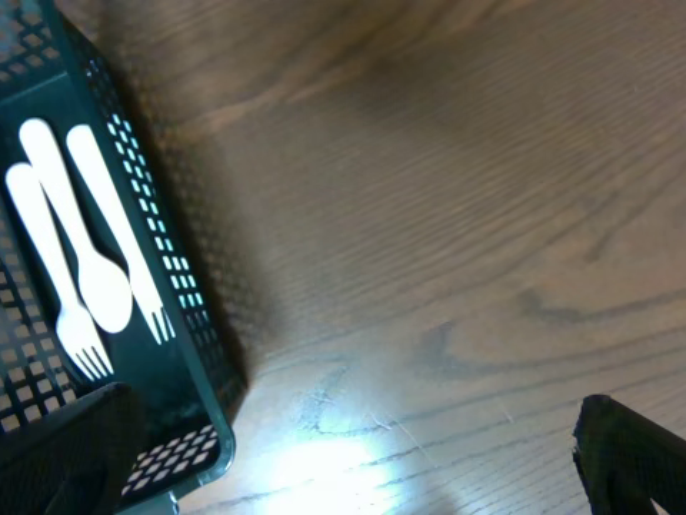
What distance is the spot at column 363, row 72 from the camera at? Relative to the camera, the spot at column 363, row 72 sits at a depth of 318 millimetres.
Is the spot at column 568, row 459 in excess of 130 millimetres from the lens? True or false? True
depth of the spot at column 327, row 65 From the viewpoint of this photo, the spot at column 327, row 65 is 320 millimetres away.
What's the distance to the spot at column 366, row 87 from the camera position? The spot at column 366, row 87 appears at a camera distance of 318 millimetres.
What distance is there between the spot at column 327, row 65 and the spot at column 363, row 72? The 3D distance between the spot at column 327, row 65 and the spot at column 363, row 72 comes to 25 millimetres.
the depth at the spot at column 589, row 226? Seen from the camera, the spot at column 589, row 226 lies at a depth of 306 millimetres.
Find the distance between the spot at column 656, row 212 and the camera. The range from the camera to the spot at column 656, row 212 is 303 millimetres.
